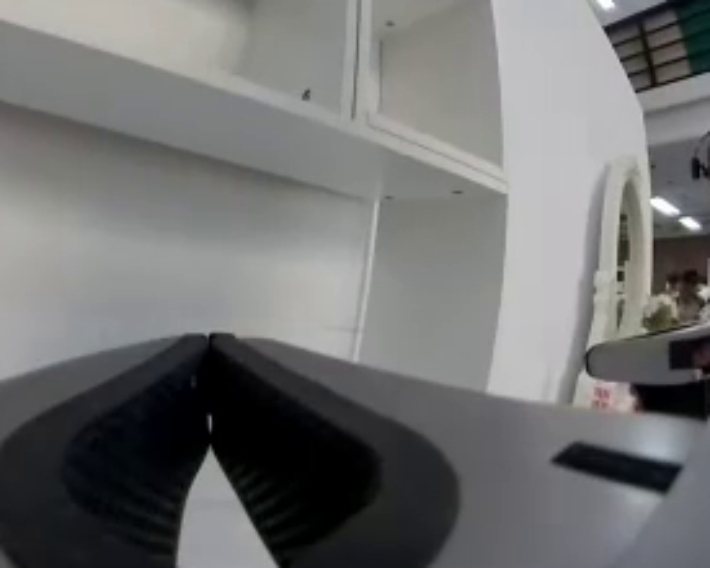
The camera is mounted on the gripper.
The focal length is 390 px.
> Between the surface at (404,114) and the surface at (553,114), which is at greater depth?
surface at (553,114)
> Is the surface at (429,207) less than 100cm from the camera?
yes
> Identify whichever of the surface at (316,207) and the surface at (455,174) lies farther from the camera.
surface at (316,207)
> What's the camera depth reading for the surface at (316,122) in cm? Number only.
31.9
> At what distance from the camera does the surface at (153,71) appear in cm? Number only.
22.1
